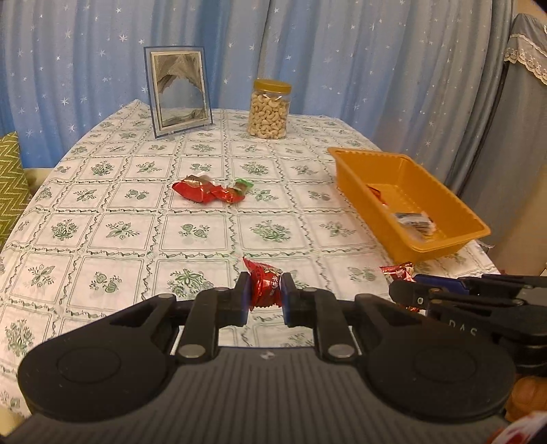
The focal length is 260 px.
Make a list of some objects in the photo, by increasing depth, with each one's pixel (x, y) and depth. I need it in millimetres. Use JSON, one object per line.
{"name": "orange plastic basket", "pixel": [377, 184], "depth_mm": 494}
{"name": "clear picture frame", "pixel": [177, 84], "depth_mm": 517}
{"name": "clear jar of cashews", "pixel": [270, 101], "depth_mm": 558}
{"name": "blue star curtain", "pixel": [417, 79], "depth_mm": 797}

